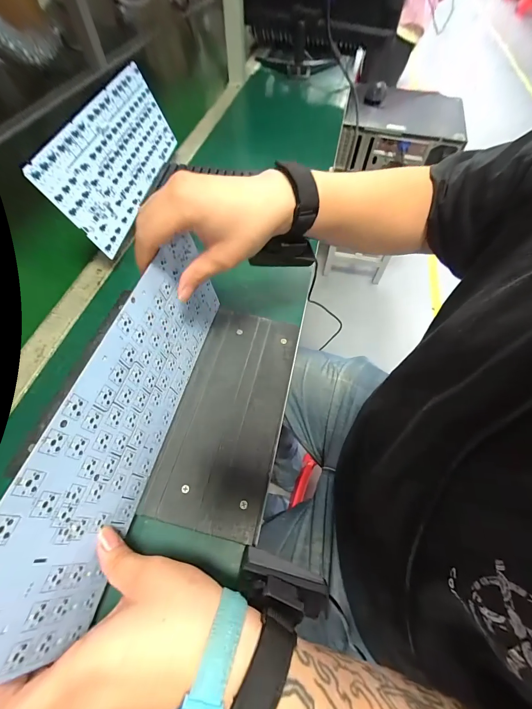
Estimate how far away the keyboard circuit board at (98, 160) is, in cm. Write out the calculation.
Edge pixels: (149, 88), (43, 196)
Actual size ~ 23.5 cm
Size in the image = sqrt((149 - 43)**2 + (196 - 88)**2) = 151 px
Focal length ~ 290 px
Depth = focal length * actual size / size in the image = 290 * 23.5 / 151 = 45.1 cm
